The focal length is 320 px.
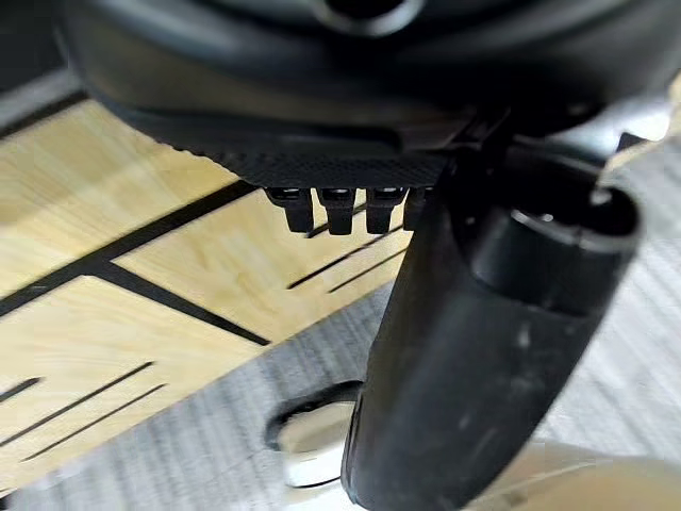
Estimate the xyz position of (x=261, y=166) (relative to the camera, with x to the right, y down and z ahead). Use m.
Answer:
(-0.023, -0.024, 0.078)

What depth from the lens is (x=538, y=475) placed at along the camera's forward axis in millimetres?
150

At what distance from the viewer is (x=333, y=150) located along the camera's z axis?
60 mm

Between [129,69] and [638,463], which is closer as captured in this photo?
[129,69]

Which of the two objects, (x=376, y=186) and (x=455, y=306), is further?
(x=376, y=186)

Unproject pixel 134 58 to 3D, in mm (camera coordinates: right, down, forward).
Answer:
(-30, -28, 44)

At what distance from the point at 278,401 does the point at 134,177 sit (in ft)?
1.98

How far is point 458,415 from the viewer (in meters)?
0.07

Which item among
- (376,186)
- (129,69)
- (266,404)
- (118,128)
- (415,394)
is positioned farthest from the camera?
(266,404)

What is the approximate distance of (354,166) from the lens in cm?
7.4

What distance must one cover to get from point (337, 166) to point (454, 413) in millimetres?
59

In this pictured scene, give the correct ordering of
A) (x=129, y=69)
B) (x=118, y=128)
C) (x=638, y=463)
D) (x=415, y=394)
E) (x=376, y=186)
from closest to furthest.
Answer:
(x=129, y=69), (x=415, y=394), (x=376, y=186), (x=118, y=128), (x=638, y=463)

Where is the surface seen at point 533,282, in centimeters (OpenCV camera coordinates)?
(2.5, 0.2, 4.6)

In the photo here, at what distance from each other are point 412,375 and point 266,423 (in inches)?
26.62

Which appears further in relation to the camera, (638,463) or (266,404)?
(266,404)

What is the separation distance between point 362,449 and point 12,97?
5.47 inches

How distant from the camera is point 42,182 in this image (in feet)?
0.39

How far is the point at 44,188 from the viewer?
0.12 meters

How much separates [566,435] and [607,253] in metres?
0.71

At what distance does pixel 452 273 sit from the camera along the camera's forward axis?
51 millimetres

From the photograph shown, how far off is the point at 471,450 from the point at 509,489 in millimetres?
112

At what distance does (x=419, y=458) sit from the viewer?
0.08 meters

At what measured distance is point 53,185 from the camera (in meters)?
0.12
